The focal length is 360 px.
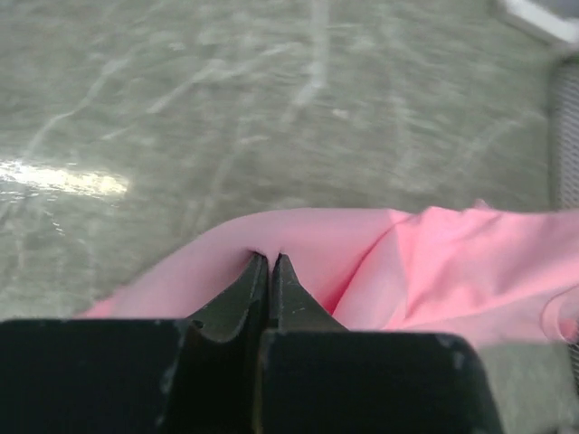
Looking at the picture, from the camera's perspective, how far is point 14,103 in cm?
26.4

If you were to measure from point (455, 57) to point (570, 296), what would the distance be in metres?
0.34

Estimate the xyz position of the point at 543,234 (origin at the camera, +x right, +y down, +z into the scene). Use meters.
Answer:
(0.211, 0.013, 0.290)

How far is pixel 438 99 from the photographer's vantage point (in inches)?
17.98

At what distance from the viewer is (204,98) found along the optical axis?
32.7 centimetres

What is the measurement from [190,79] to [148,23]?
0.184 feet

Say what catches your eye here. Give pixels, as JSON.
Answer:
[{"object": "pink t-shirt", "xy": [425, 262]}]

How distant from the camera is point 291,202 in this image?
362 millimetres

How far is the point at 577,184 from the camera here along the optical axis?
1.711 ft

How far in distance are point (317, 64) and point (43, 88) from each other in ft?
0.84

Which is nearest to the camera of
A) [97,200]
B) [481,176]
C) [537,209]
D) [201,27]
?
[97,200]

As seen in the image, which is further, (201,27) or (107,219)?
(201,27)

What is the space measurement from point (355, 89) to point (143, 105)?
0.748ft

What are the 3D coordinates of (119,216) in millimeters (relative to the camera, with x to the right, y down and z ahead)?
(-140, -2, 293)

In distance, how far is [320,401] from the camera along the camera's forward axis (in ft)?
0.10

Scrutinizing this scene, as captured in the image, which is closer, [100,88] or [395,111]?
[100,88]

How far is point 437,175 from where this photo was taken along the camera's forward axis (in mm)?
452

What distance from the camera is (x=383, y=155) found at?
1.361ft
